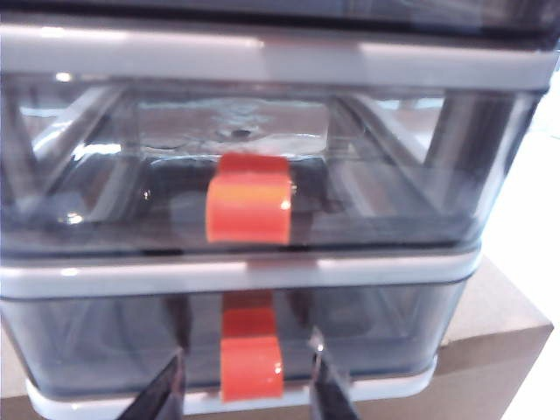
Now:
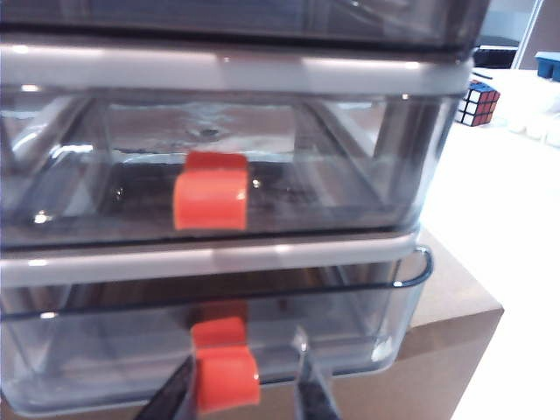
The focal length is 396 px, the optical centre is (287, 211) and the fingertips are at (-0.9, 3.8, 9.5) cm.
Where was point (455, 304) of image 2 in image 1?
[500, 319]
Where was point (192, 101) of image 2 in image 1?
[226, 96]
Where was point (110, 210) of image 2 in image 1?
[136, 215]
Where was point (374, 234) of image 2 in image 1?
[428, 250]
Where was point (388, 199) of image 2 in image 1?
[445, 211]
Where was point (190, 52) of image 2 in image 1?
[228, 36]
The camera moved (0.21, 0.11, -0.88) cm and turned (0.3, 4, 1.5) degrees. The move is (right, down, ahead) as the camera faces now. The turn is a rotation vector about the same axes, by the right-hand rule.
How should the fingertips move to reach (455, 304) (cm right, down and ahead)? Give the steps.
Match in image 1: (500, 319)
Lens distortion: small
With the camera's turn undone = (500, 319) rotated by (-0.3, -4, -1.5) degrees = (469, 312)
Parallax in x = 469 - 455 = 14 px
Pixels from centre = 469 - 287 = 182 px
Depth = (focal length × move right - pixels from centre × move ahead) / parallax = (396 × 0.21 - 182 × (-0.88)) / 14 = (83.16 - (-160.16)) / 14 = 243.32 / 14 = 17.4 cm
Right of the camera = (x - centre x) × depth / focal length = (455 - 287) × 17.4 / 396 = 7.4 cm
Down from the camera = (y - centre y) × depth / focal length = (304 - 211) × 17.4 / 396 = 4.1 cm
Offset = (right, down, depth) - fingertips = (7.4, 4.1, 17.4) - (-0.9, 3.8, 9.5) = (8.3, 0.3, 7.9) cm
If I closed now, would that point be between the fingertips? no
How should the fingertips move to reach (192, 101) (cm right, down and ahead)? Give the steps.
Match in image 1: (226, 96)
Lens distortion: small
With the camera's turn undone = (226, 96) rotated by (-0.3, -4, -1.5) degrees = (194, 99)
Parallax in x = 194 - 192 = 2 px, too small to triangulate
Depth by eye ≈ 9.1 cm
Right of the camera = (x - centre x) × depth / focal length = (192 - 287) × 9.1 / 396 = -2.2 cm
Down from the camera = (y - centre y) × depth / focal length = (101 - 211) × 9.1 / 396 = -2.5 cm
Offset = (right, down, depth) - fingertips = (-2.2, -2.5, 9.1) - (-0.9, 3.8, 9.5) = (-1.3, -6.3, -0.4) cm
If I closed now, would that point be between the fingertips? no
